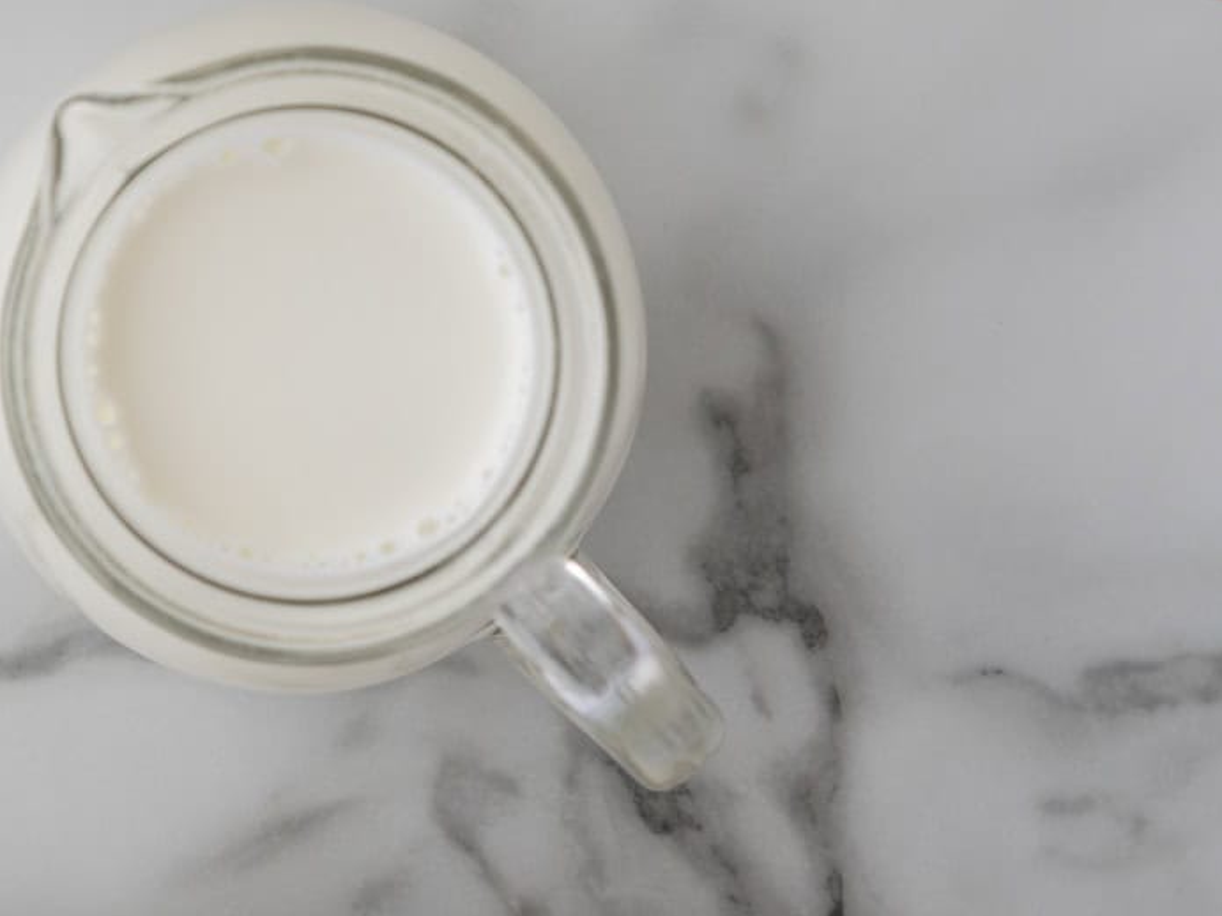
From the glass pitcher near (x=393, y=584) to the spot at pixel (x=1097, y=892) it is 11.1 cm.
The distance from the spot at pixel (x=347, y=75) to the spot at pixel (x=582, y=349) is 4.0 cm.
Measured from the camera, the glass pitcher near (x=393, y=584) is 33.9 cm away.
